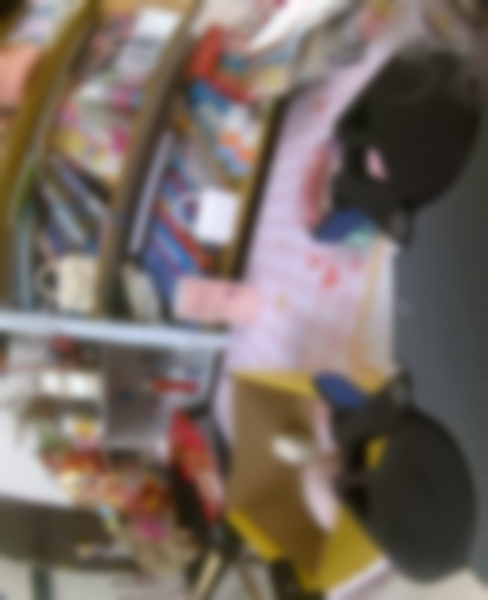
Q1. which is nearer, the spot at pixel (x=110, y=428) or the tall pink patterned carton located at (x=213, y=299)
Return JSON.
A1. {"value": "tall pink patterned carton located at (x=213, y=299)"}

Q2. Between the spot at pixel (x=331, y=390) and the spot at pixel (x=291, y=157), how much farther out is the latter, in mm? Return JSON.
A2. {"value_mm": 405}

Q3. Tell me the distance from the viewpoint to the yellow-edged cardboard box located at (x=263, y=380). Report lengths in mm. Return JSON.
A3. {"value_mm": 303}

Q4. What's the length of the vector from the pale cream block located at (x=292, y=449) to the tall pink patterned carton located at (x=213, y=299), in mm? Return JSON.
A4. {"value_mm": 300}

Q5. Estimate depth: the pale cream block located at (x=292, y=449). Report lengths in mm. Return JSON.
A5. {"value_mm": 352}

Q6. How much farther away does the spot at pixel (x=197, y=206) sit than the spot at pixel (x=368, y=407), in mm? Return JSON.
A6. {"value_mm": 547}

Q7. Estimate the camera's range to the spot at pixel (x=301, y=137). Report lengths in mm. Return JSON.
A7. {"value_mm": 488}

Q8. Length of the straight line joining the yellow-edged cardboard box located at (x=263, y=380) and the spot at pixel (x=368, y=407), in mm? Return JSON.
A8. {"value_mm": 241}

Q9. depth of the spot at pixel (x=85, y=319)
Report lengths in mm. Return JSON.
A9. {"value_mm": 544}

